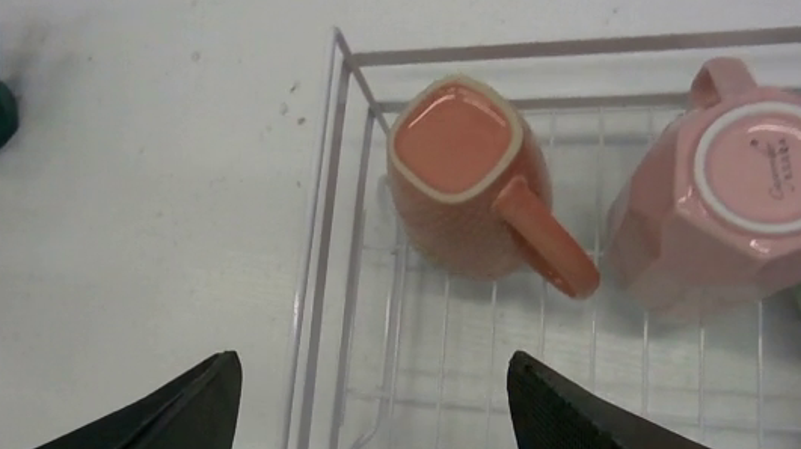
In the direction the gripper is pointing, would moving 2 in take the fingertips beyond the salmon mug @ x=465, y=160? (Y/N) N
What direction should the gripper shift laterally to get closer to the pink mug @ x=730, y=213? right
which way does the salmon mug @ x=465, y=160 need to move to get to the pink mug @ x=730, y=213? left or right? right
